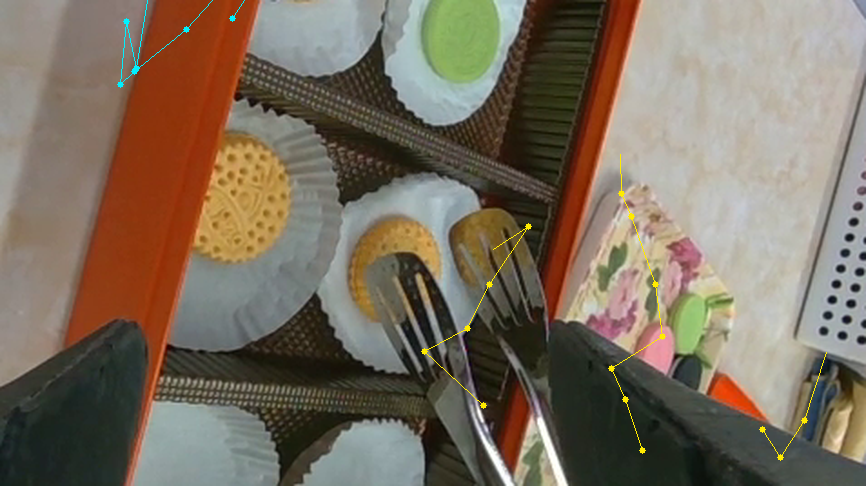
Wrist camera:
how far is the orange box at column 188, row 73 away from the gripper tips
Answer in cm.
12.5

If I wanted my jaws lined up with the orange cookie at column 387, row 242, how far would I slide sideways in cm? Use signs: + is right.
1.9

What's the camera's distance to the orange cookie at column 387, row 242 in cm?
33.8

